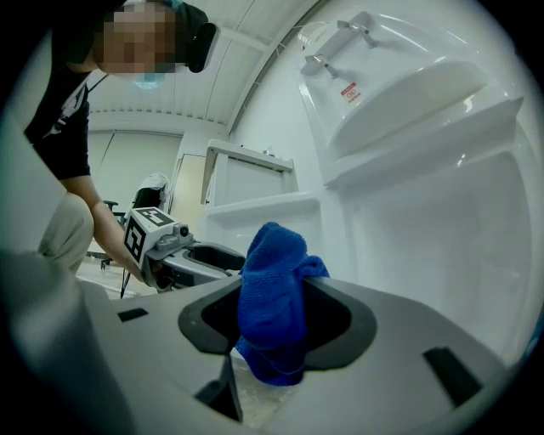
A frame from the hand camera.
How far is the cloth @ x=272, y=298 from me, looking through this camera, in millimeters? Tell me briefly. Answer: Roughly 79 mm.
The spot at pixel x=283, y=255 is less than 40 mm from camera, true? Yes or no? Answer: No
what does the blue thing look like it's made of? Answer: It looks like soft, fuzzy fabric, probably microfiber.
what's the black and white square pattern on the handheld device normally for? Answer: Visual tracking by a camera
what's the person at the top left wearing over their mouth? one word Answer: Mask
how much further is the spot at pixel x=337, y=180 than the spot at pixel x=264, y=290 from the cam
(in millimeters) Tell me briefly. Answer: Around 88 mm deeper.
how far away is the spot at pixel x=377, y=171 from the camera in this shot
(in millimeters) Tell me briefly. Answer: I'd say 127 mm.
